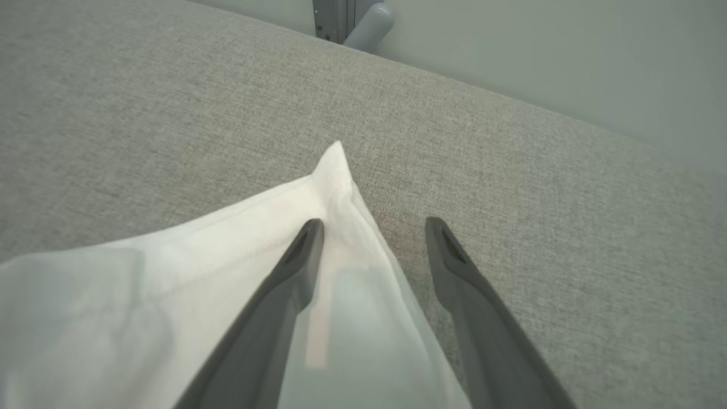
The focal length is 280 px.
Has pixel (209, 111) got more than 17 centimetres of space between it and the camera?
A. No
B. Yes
A
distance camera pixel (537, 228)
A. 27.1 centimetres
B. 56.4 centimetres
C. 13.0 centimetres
C
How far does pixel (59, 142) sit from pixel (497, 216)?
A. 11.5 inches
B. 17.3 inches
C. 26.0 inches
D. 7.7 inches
D
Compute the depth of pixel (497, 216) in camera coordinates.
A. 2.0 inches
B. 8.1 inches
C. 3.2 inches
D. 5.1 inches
D
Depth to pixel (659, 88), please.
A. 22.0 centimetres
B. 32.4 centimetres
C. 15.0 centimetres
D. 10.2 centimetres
B
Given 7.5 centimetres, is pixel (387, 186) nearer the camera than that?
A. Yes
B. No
B
